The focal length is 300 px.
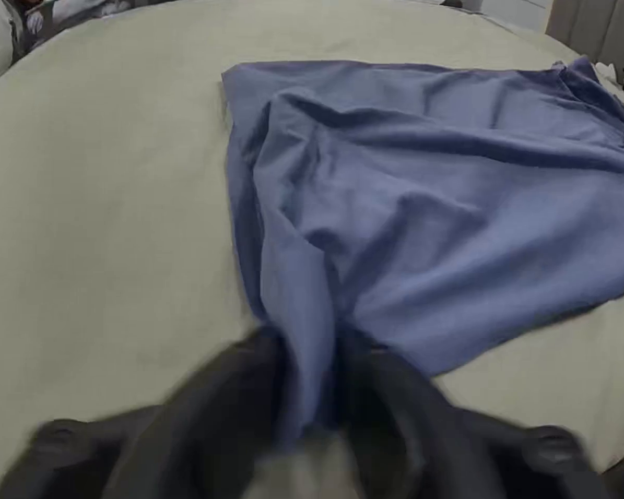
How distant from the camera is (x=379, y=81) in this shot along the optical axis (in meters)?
0.244

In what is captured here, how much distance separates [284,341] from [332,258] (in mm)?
46

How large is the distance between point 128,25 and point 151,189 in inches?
27.40

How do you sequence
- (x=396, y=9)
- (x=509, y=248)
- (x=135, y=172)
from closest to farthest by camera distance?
(x=509, y=248) < (x=135, y=172) < (x=396, y=9)

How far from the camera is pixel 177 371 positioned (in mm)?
114

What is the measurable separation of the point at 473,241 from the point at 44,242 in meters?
0.262

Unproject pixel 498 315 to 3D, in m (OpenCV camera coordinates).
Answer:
(0.089, 0.034, 0.125)

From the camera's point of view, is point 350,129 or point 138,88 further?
point 138,88

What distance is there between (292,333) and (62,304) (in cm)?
12.8

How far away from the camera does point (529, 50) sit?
19.44 inches

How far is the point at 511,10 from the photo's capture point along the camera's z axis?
1.918 meters

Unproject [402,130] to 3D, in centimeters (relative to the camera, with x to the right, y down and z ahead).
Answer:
(6.4, -8.1, 18.9)

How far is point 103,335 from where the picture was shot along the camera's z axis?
118mm

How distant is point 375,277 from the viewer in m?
0.136

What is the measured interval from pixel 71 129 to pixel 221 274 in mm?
247

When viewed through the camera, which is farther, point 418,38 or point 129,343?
point 418,38

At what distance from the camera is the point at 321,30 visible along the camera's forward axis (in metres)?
0.390

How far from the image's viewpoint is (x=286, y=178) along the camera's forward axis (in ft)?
0.526

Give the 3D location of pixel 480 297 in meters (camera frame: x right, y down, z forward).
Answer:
(0.082, 0.026, 0.131)

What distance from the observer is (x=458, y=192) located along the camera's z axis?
6.53 inches

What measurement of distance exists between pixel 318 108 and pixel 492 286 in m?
0.161

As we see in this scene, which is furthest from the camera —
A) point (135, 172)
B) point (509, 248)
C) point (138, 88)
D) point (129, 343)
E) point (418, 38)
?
point (418, 38)

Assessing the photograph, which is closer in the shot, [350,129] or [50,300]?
[50,300]
